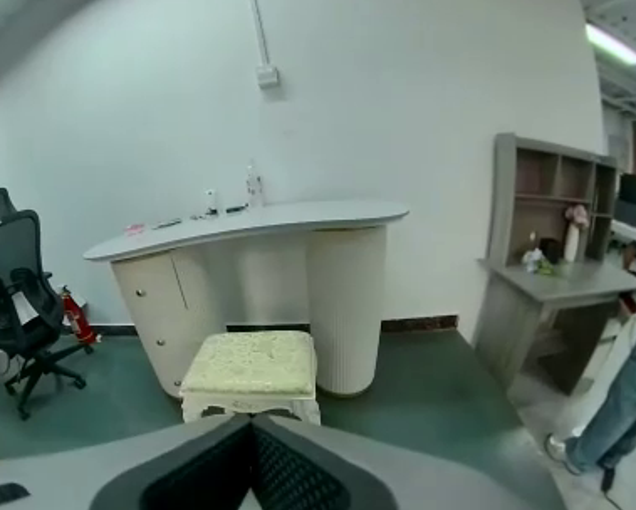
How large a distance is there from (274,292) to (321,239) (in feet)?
2.01

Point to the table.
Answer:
[265, 223]

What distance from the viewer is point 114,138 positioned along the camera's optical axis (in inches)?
38.94

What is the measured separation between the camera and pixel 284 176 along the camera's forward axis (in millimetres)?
1119

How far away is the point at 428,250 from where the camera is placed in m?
1.26

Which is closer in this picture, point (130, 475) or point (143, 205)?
point (130, 475)

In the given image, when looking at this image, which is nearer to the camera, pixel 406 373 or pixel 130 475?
pixel 130 475

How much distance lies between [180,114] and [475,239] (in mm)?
1528

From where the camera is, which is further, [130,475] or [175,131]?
[175,131]

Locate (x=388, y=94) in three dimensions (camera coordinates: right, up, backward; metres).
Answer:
(0.326, 0.689, -1.053)

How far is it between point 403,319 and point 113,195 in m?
1.71

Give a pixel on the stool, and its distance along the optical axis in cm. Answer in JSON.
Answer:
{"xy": [250, 363], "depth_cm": 59.4}

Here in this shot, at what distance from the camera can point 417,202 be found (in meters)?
1.19

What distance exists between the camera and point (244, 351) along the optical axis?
0.64 meters

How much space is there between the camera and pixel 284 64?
0.99m

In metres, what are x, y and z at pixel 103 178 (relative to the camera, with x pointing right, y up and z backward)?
(-1.105, 0.460, -1.036)

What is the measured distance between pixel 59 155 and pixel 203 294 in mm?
1297

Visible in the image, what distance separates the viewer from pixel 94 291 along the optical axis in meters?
1.21

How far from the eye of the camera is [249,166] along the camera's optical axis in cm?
107.9
